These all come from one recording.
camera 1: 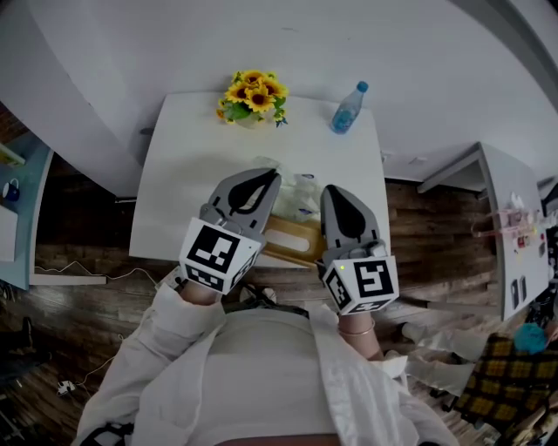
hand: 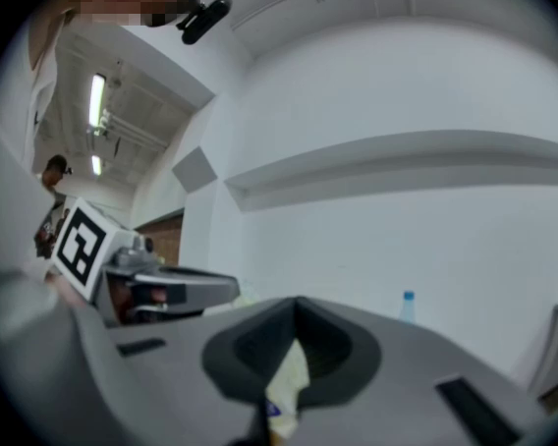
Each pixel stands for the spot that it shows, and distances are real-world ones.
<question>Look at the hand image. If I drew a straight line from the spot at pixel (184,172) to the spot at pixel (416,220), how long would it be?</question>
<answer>119.2 centimetres</answer>
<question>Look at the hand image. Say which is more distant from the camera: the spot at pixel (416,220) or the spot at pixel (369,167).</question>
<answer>the spot at pixel (369,167)</answer>
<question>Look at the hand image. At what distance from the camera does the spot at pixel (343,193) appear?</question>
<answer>56.3 centimetres</answer>
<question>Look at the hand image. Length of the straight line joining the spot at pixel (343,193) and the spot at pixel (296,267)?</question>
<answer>37.0 centimetres</answer>
